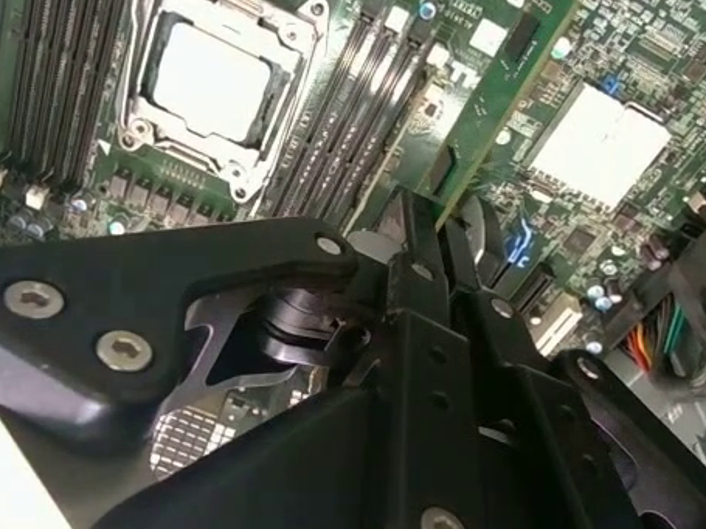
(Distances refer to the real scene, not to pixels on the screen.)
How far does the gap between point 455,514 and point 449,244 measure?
8.8 cm

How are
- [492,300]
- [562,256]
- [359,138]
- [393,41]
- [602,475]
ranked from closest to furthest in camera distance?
1. [602,475]
2. [492,300]
3. [393,41]
4. [359,138]
5. [562,256]

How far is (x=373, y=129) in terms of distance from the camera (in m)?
0.270

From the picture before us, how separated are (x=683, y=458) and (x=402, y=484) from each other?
0.207ft

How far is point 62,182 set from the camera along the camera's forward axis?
30.1cm

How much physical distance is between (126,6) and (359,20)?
9.6 centimetres

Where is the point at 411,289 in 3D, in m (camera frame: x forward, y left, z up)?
(0.117, -0.011, -0.005)

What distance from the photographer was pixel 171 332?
81 millimetres

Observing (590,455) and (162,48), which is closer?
(590,455)

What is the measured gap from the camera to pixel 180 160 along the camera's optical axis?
11.50 inches

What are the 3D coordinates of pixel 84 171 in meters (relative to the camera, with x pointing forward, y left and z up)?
(0.301, 0.129, 0.045)

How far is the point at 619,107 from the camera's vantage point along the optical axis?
9.69 inches

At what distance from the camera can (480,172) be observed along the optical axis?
27.8 cm

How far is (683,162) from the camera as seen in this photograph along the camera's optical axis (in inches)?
10.35

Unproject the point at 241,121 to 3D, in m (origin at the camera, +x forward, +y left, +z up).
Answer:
(0.270, 0.049, 0.062)

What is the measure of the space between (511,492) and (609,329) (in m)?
0.241

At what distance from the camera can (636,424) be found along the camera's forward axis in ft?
0.356

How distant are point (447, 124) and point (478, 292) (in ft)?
0.494

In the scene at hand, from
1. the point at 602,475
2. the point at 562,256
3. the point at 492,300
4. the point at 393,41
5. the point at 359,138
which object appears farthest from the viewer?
the point at 562,256

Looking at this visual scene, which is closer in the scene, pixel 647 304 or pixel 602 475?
pixel 602 475

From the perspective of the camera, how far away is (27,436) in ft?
0.232

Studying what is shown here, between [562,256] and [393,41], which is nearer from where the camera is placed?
[393,41]

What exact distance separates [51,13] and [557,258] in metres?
0.250
